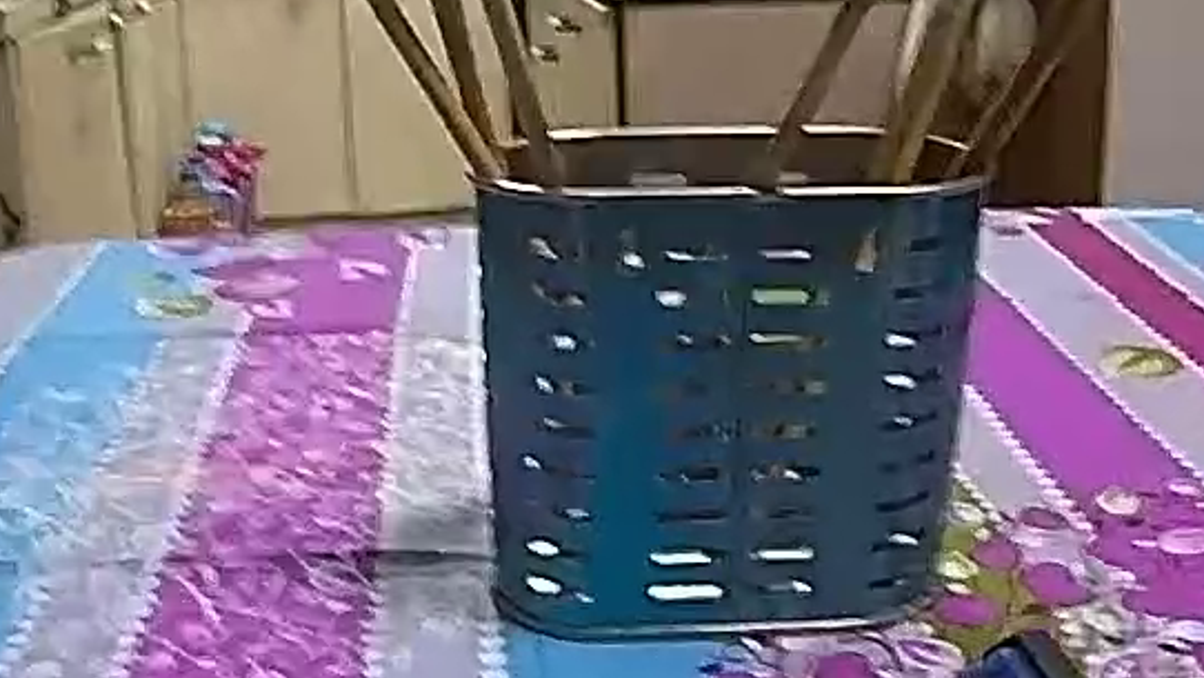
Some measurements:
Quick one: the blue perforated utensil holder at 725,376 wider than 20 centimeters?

No

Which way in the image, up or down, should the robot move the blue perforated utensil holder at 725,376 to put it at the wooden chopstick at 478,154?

Up

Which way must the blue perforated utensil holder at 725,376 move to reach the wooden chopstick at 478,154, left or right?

Left

